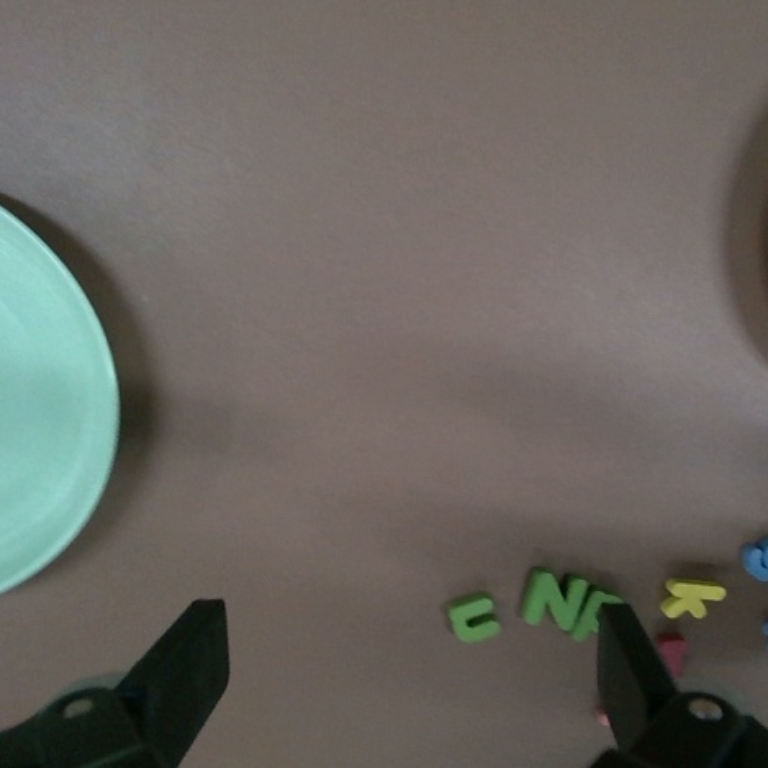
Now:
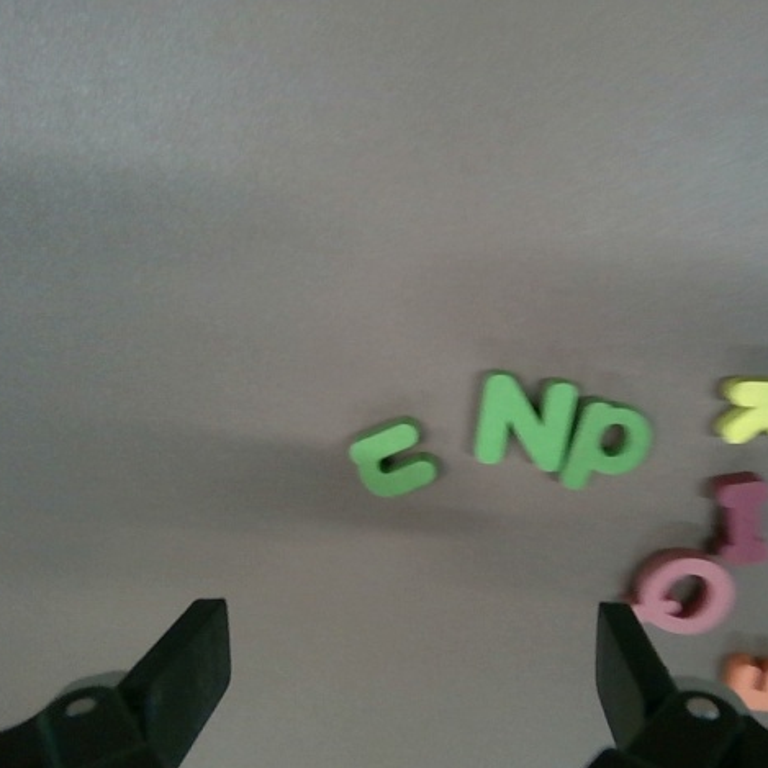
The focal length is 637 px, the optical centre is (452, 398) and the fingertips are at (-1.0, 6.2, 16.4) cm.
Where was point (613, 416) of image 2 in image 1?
[605, 599]
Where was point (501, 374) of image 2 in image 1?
[545, 571]
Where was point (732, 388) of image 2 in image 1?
[671, 586]
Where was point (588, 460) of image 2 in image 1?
[589, 624]
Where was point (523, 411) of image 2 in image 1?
[556, 595]
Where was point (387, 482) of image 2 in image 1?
[470, 633]
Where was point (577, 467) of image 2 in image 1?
[582, 628]
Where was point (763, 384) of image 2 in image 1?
[687, 584]
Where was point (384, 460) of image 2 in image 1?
[470, 619]
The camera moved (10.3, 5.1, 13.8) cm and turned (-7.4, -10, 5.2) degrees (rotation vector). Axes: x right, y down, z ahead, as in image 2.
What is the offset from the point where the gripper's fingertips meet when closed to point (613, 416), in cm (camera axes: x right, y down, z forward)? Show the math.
Same point in image 1: (605, 599)
Lens distortion: small
Corrected for the turn = (605, 599) rotated by (7.4, 10, -5.2) degrees = (737, 501)
Parallax in x = 737 − 613 = 124 px
Pixels from centre = 737 − 452 = 285 px
Depth = (focal length × move right − pixels from centre × move ahead) ÷ parallax = (637 × 10.3 − 285 × 13.8) ÷ 124 = (6561.1 − 3933) ÷ 124 = 2628.1 ÷ 124 = 21.2 cm
Right of the camera = (x − centre x) × depth ÷ focal length = (613 − 452) × 21.2 ÷ 637 = 5.4 cm
Down from the camera = (y − centre y) × depth ÷ focal length = (416 − 398) × 21.2 ÷ 637 = 0.6 cm
Offset = (right, down, depth) − fingertips = (5.4, 0.6, 21.2) − (-1.0, 6.2, 16.4) = (6.4, -5.6, 4.8) cm
If I closed now, would that point be between the fingertips? no
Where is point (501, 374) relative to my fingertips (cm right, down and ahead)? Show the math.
Same point in image 1: (545, 571)
Lens distortion: small
Corrected for the turn = (545, 571) rotated by (7.4, 10, -5.2) degrees = (671, 476)
Parallax in x = 671 − 501 = 170 px
Pixels from centre = 671 − 452 = 219 px
Depth = (focal length × move right − pixels from centre × move ahead) ÷ parallax = (637 × 10.3 − 219 × 13.8) ÷ 170 = (6561.1 − 3022.2) ÷ 170 = 3538.9 ÷ 170 = 20.8 cm
Right of the camera = (x − centre x) × depth ÷ focal length = (501 − 452) × 20.8 ÷ 637 = 1.6 cm
Down from the camera = (y − centre y) × depth ÷ focal length = (374 − 398) × 20.8 ÷ 637 = -0.8 cm
Offset = (right, down, depth) − fingertips = (1.6, -0.8, 20.8) − (-1.0, 6.2, 16.4) = (2.6, -7.0, 4.4) cm
If I closed now, would that point be between the fingertips? no
